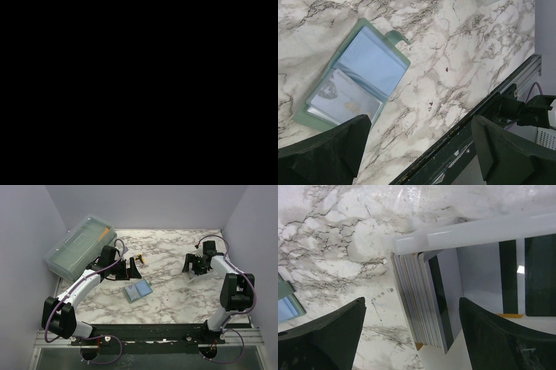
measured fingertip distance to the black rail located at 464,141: 368 millimetres
